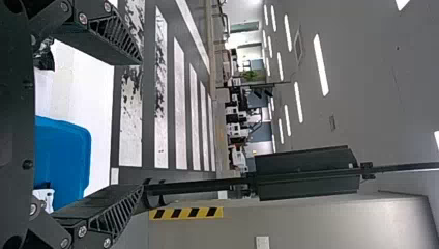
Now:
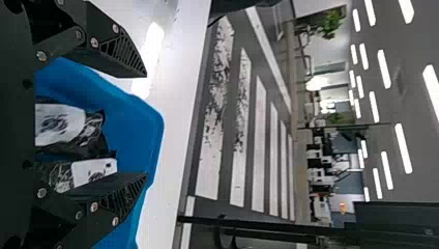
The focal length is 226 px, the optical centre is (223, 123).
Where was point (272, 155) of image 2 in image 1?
[193, 115]
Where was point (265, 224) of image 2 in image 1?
[188, 183]
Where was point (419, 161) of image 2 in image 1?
[308, 112]
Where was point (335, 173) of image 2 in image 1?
[250, 126]
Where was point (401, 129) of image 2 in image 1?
[297, 87]
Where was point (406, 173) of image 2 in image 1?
[300, 123]
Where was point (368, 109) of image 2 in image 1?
[275, 68]
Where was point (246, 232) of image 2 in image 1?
[172, 191]
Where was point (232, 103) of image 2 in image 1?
[149, 69]
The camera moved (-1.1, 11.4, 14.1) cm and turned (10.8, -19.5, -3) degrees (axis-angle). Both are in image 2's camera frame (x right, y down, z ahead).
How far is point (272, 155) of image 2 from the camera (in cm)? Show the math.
Same point in image 1: (193, 115)
Lens distortion: small
Corrected for the turn = (193, 115) rotated by (-10.8, 19.5, 3) degrees = (270, 159)
Disparity in y = 159 − 155 = 4 px, too small to triangulate
Depth by eye ≈ 446.4 cm
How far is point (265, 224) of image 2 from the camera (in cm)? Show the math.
Same point in image 1: (188, 183)
Lens distortion: small
Corrected for the turn = (188, 183) rotated by (-10.8, 19.5, 3) degrees = (262, 232)
Disparity in y = 232 − 224 = 8 px, too small to triangulate
Depth by eye ≈ 140.1 cm
